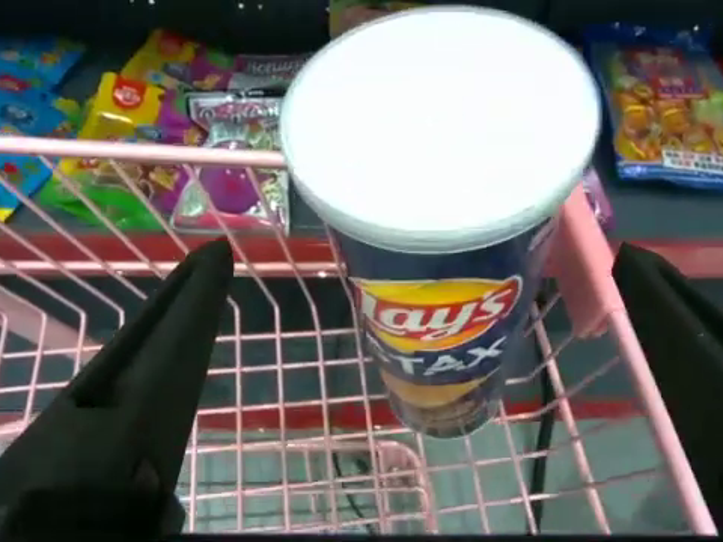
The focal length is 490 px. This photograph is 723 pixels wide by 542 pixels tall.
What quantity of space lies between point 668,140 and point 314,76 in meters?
0.493

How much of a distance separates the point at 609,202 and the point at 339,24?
1.185ft

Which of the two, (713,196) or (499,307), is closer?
(499,307)

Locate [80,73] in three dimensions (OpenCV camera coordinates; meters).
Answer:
(-0.317, -0.224, 0.574)

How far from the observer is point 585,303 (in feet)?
0.650

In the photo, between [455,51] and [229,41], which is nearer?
[455,51]

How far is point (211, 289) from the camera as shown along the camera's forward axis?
0.392ft

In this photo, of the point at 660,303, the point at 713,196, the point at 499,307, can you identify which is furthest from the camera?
the point at 713,196

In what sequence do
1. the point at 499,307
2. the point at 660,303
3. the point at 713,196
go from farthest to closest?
the point at 713,196
the point at 499,307
the point at 660,303

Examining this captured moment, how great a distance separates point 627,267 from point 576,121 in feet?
0.130

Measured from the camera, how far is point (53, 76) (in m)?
0.544

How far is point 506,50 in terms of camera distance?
0.114 metres

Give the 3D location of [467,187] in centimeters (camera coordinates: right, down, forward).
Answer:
(2.2, -1.7, 9.9)

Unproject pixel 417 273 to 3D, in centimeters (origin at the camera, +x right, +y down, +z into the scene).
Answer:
(1.3, 0.0, 11.2)

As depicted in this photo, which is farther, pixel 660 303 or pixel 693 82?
pixel 693 82

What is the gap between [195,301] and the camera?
0.112m

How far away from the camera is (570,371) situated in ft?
2.752

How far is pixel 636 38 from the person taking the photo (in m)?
0.570

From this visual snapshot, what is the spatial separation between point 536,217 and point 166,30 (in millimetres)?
607

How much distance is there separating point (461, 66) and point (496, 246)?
4.4 cm

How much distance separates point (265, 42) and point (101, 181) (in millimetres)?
267

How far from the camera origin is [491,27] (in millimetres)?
117

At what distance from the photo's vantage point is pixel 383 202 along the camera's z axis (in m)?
0.102
